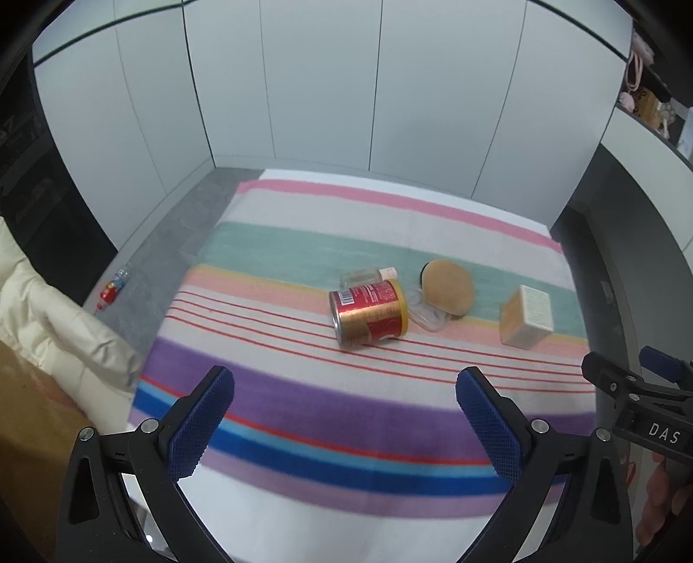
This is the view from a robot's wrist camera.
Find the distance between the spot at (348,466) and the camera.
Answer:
19.4 cm or so.
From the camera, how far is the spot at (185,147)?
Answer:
99.4 cm or so.
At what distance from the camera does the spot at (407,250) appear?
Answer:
The depth is 32.7 cm.
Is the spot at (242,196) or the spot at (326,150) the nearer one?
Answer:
The spot at (242,196) is in front.
